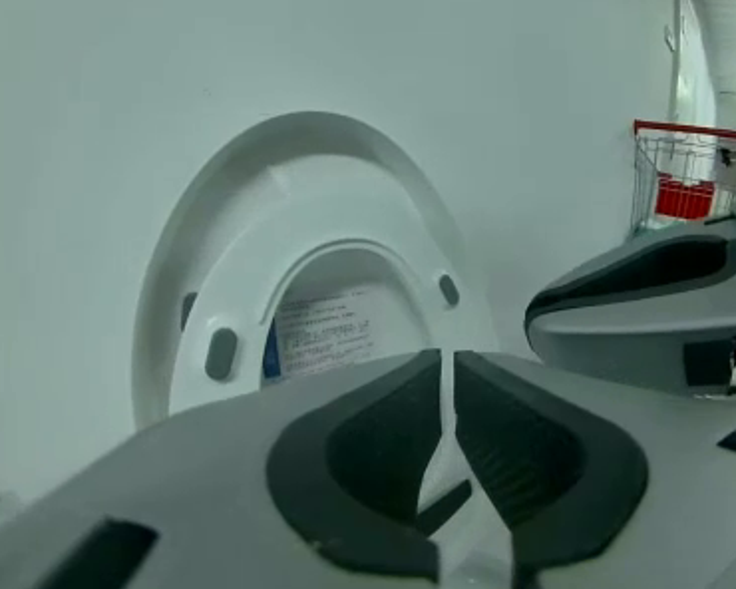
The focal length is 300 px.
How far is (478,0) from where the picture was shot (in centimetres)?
32.0

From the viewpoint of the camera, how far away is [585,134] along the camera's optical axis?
0.58 m

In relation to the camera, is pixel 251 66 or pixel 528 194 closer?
pixel 251 66

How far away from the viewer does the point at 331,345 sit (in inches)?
14.87

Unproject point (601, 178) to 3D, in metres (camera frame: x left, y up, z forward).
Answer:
(-0.717, 0.329, 0.698)

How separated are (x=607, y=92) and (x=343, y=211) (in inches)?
36.20

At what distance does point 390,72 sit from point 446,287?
296 millimetres

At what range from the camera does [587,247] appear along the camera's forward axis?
2.616ft

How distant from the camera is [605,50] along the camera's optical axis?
0.49 meters

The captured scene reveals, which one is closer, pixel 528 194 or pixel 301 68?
pixel 301 68

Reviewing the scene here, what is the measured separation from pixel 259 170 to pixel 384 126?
0.18 metres

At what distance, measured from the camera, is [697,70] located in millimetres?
1013

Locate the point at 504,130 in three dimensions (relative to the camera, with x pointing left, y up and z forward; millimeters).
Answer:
(-243, 296, 454)

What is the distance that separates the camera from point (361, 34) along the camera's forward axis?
29.6 cm

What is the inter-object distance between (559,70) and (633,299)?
27.86 inches

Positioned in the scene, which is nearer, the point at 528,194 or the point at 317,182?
the point at 317,182

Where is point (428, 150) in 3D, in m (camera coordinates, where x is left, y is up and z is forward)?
(-0.085, 0.213, 0.408)

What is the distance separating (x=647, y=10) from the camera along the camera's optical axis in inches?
20.58

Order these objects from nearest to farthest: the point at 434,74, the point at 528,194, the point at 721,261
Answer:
the point at 721,261 < the point at 434,74 < the point at 528,194

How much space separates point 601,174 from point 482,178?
22.53 inches

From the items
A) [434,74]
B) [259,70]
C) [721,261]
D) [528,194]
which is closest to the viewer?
[721,261]

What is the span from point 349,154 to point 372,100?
96 mm

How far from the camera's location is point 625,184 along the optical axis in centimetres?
81.2
